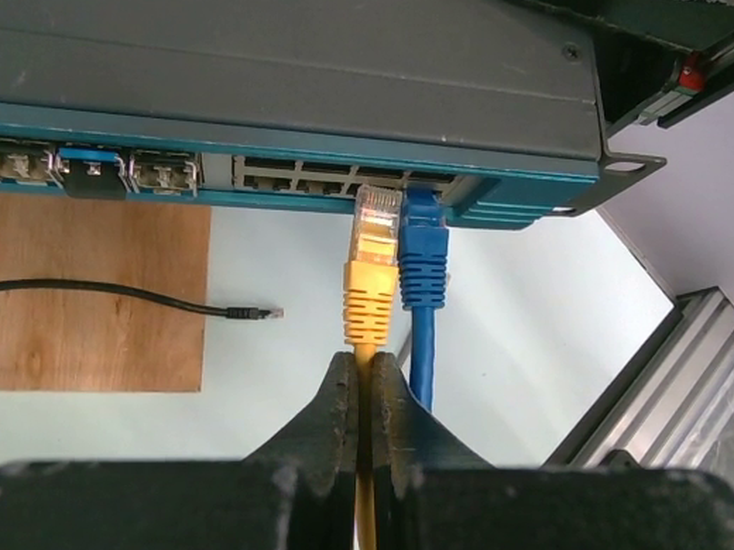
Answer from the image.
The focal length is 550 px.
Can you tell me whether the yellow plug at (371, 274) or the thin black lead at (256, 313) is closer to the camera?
The yellow plug
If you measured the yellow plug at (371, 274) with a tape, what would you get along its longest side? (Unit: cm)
About 4.2 cm
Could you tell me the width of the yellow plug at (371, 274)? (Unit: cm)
About 1.3 cm
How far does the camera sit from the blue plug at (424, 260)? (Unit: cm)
About 14.9 cm
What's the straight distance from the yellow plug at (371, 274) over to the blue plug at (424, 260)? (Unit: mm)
About 17 mm
